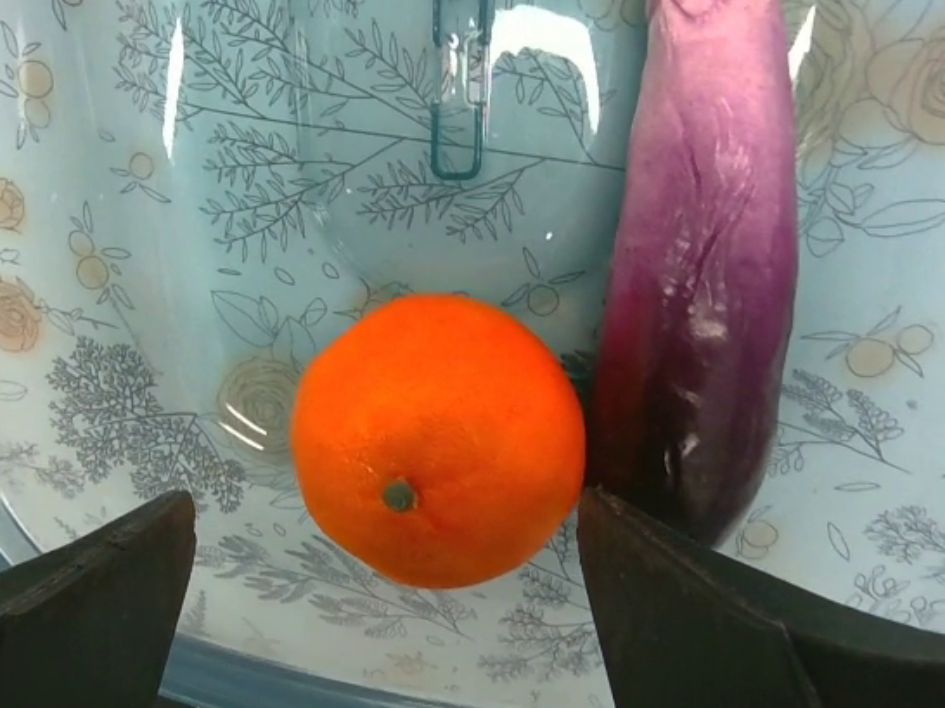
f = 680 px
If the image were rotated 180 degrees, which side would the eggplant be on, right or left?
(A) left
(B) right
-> A
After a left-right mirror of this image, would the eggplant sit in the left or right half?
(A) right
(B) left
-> B
